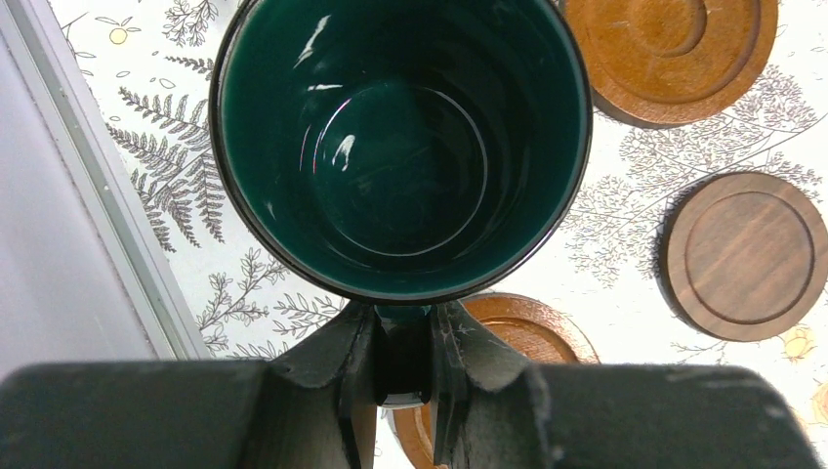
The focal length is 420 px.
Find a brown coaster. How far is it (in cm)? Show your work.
Location: (746, 234)
Edge pixels: (744, 173), (744, 340)
Size in the image = 340 − 173 = 167 px
Real size ≈ 8.8 cm
Depth = focal length × real size ÷ size in the image = 420 × 8.8 ÷ 167 = 22.1 cm
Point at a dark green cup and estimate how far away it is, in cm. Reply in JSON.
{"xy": [400, 107], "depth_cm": 14.4}
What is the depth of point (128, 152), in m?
0.213
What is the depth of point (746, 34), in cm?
21.3
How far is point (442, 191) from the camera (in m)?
0.148
